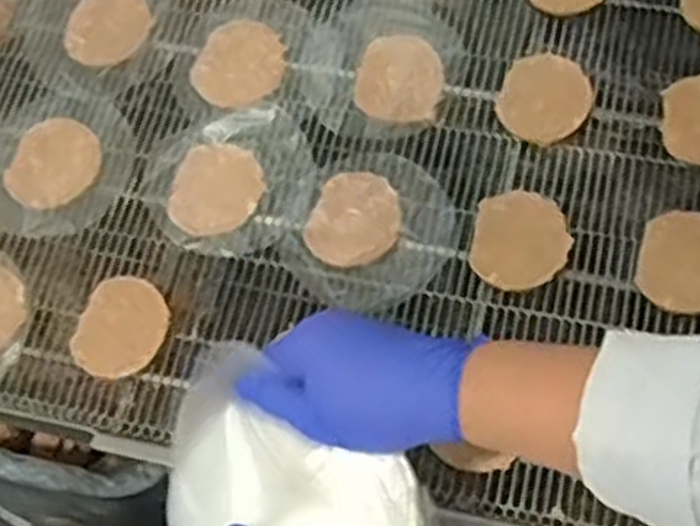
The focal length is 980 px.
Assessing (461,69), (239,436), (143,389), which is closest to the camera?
(239,436)

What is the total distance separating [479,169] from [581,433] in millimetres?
307

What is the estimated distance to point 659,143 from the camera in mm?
685

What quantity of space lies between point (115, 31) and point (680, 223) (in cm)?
44.3

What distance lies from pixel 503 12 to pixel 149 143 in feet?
0.929

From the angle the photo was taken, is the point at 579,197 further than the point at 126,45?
No

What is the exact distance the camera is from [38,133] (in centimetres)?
72.5

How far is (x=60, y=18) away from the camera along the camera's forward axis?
773 millimetres

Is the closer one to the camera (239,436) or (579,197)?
(239,436)

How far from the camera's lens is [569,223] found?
67.1cm

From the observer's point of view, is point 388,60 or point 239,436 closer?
point 239,436

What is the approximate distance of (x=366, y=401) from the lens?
0.472 m

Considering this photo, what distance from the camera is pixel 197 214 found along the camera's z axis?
69.4 cm

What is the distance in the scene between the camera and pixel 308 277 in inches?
26.21

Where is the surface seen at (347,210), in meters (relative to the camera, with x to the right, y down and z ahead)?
(-0.001, -0.036, 0.680)

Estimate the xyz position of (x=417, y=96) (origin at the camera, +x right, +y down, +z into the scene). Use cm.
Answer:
(5.0, -12.1, 71.8)

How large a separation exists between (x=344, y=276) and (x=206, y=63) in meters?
0.206

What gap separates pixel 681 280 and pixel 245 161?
0.312m

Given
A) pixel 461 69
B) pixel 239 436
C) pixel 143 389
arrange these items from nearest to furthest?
pixel 239 436
pixel 143 389
pixel 461 69

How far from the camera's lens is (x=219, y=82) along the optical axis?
73.5 centimetres

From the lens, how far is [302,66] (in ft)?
2.421

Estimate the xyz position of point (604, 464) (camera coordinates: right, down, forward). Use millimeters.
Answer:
(111, 87, 420)

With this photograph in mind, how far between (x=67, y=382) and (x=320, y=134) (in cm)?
24.9
